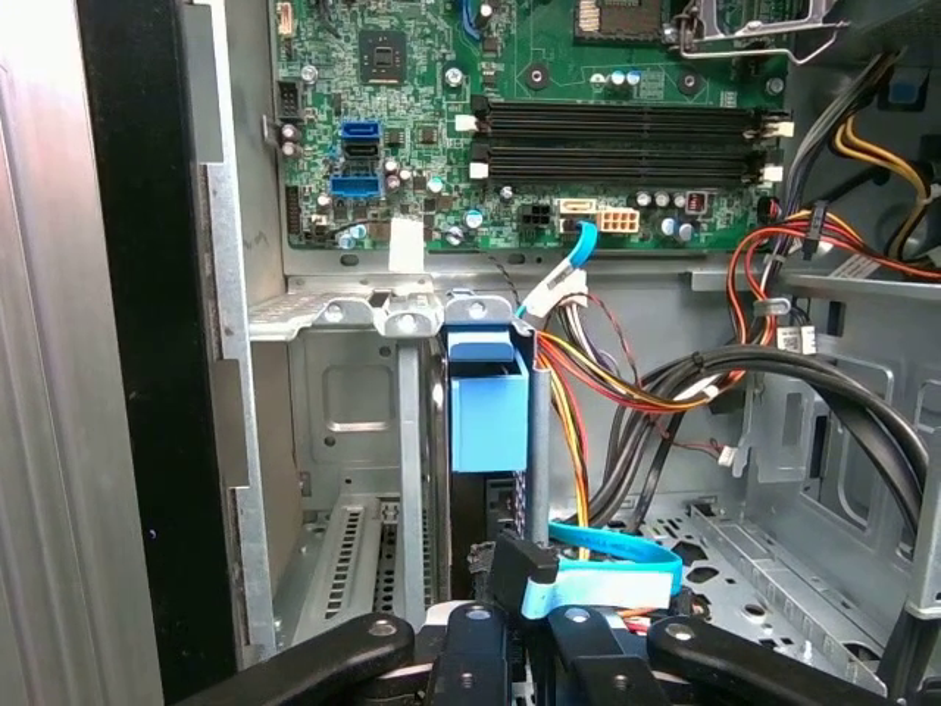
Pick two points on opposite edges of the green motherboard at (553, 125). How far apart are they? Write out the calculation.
Actual span ≈ 21.6 cm
Edge pixels: (283, 125), (740, 125)
Apparent span = 740 - 283 = 457 px
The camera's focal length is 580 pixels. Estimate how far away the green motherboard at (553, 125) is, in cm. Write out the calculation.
Depth = focal length · actual span / apparent span = 580 · 21.6 / 457 = 27.4 cm
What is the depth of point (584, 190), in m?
0.28
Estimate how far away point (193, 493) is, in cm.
13.5
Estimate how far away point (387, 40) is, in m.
0.26
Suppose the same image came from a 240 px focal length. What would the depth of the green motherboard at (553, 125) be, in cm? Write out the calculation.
Depth = focal length · actual span / apparent span = 240 · 21.6 / 457 = 11.3 cm
